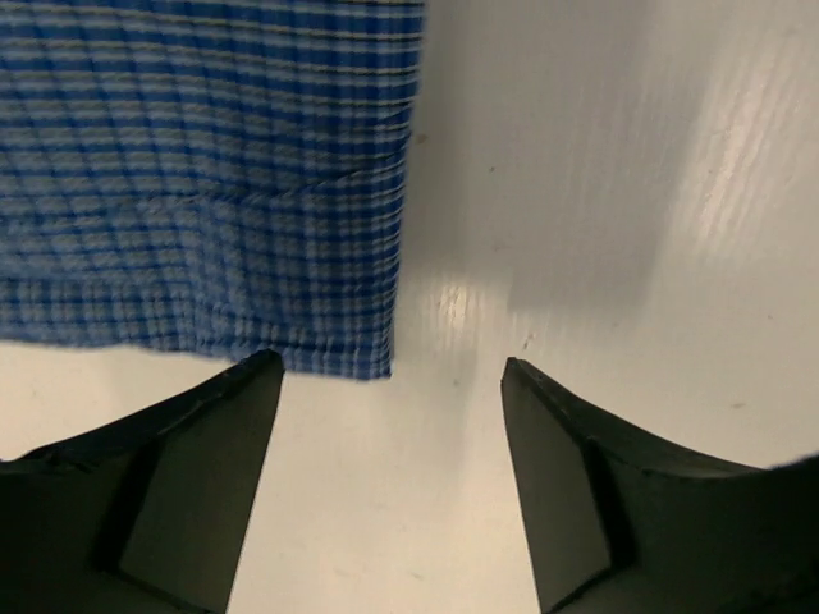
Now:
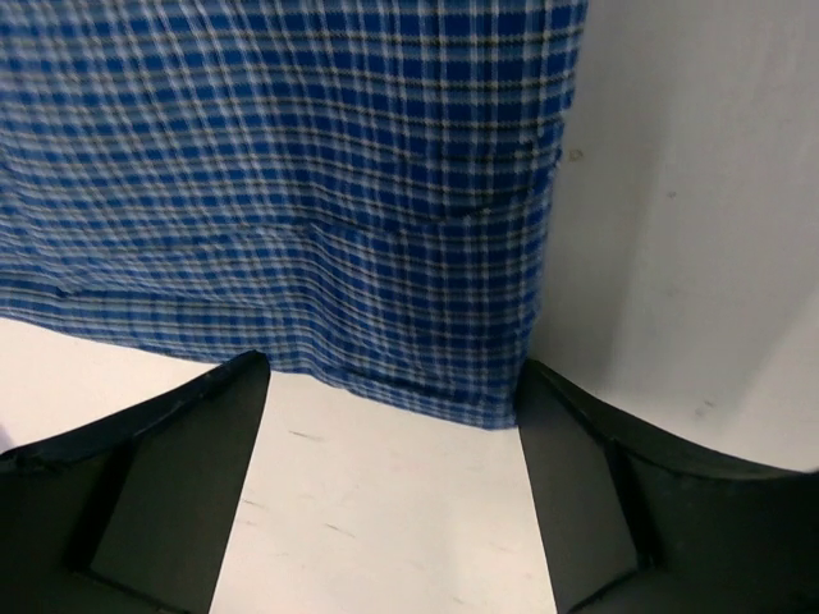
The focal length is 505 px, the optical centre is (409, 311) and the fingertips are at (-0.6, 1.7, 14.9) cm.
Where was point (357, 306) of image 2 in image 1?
[240, 272]
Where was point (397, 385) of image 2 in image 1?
[279, 345]
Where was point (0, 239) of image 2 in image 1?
out of view
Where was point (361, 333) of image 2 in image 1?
[244, 298]
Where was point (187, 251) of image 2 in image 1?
[60, 228]
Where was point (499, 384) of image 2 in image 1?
[371, 332]
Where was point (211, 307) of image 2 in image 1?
[83, 288]
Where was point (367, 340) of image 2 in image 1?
[250, 305]
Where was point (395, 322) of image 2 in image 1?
[277, 284]
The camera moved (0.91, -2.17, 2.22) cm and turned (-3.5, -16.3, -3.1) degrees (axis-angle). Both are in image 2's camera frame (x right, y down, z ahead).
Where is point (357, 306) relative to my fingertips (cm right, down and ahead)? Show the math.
Same point in image 1: (240, 272)
Lens distortion: small
Corrected for the turn = (240, 272) rotated by (3.5, 16.3, 3.1) degrees = (392, 238)
Shift in y = 238 - 306 = -68 px
Pixels from centre = 238 - 311 = -73 px
Depth = (focal length · move down - pixels from centre · move ahead) / shift = (505 · (-2.17) - (-73) · 2.22) / (-68) = (-1095.85 - (-162.06)) / (-68) = -933.79 / (-68) = 13.7 cm
Right of the camera = (x - centre x) · depth / focal length = (357 - 409) · 13.7 / 505 = -1.4 cm
Down from the camera = (y - centre y) · depth / focal length = (306 - 311) · 13.7 / 505 = -0.1 cm
From the fingertips = (right, down, depth) - fingertips = (-1.4, -0.1, 13.7) - (-0.6, 1.7, 14.9) = (-0.8, -1.8, -1.2) cm
Would closing now pinch that exact spot? no
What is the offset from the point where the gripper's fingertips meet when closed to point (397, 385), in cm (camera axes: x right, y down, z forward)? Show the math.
Same point in image 1: (279, 345)
Lens distortion: small
Corrected for the turn = (279, 345) rotated by (3.5, 16.3, 3.1) degrees = (425, 310)
Shift in y = 310 - 385 = -75 px
Pixels from centre = 310 - 311 = -1 px
Depth = (focal length · move down - pixels from centre · move ahead) / shift = (505 · (-2.17) - (-1) · 2.22) / (-75) = (-1095.85 - (-2.22)) / (-75) = -1093.63 / (-75) = 14.6 cm
Right of the camera = (x - centre x) · depth / focal length = (397 - 409) · 14.6 / 505 = -0.3 cm
Down from the camera = (y - centre y) · depth / focal length = (385 - 311) · 14.6 / 505 = 2.1 cm
From the fingertips = (right, down, depth) - fingertips = (-0.3, 2.1, 14.6) - (-0.6, 1.7, 14.9) = (0.3, 0.4, -0.3) cm
Would closing now pinch that exact spot? yes
